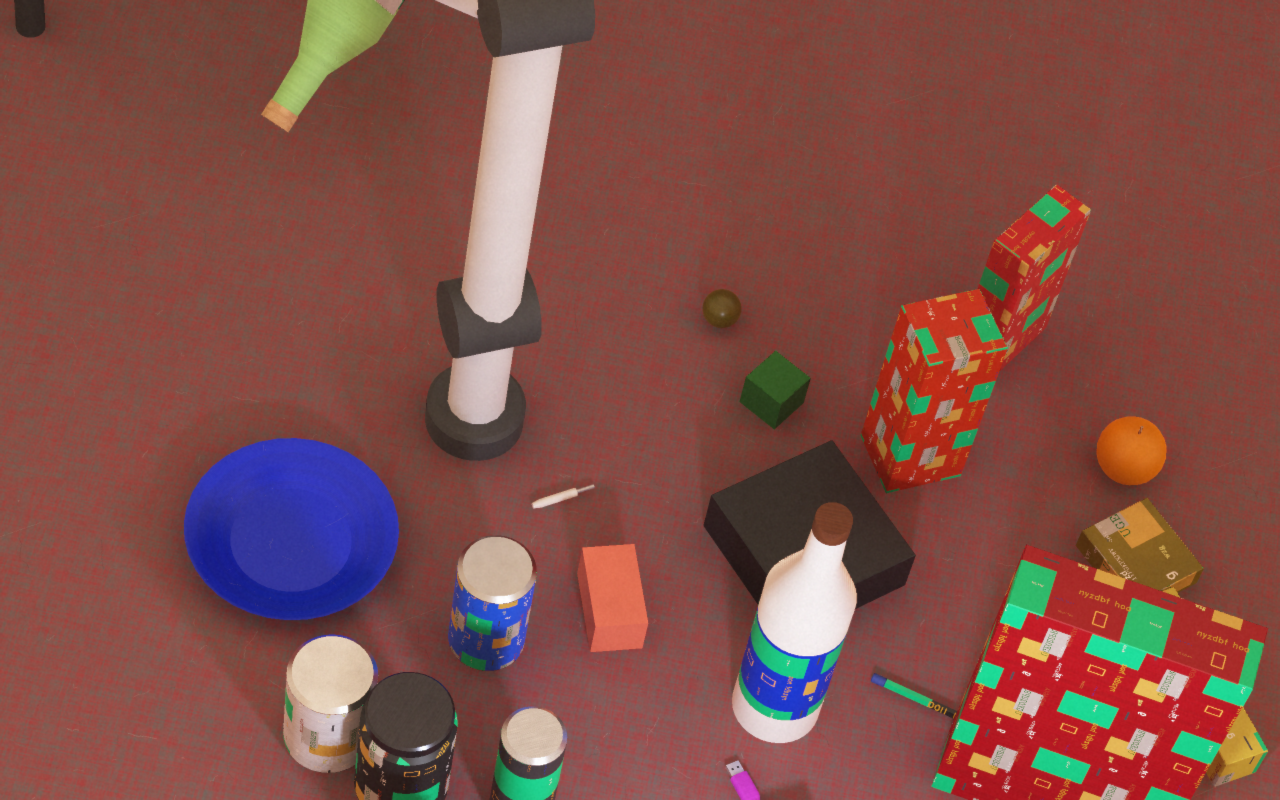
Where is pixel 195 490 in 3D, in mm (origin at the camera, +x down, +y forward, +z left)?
(78, 2791, 385)

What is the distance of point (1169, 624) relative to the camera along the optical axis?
8.185ft

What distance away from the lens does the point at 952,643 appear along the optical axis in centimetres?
282.3

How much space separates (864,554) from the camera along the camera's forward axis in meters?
2.80

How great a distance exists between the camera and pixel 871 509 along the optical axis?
9.281 ft

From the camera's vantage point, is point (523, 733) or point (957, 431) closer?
point (523, 733)

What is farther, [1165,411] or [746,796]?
[1165,411]

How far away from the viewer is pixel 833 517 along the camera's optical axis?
8.273 feet

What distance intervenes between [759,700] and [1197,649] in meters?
0.40

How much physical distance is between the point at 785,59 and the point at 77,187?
0.71 meters

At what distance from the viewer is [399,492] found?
2843 mm

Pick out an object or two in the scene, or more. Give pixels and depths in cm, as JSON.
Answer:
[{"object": "can", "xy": [327, 701], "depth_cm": 259.4}, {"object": "bottle", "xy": [797, 634], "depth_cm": 259.8}]

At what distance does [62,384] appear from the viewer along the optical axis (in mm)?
2865

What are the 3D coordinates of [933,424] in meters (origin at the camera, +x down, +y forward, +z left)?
(0.021, 2.825, -0.257)

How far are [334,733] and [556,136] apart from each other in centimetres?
72.4

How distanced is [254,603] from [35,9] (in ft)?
2.20

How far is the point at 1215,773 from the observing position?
9.064 feet

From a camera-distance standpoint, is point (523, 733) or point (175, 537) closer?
point (523, 733)
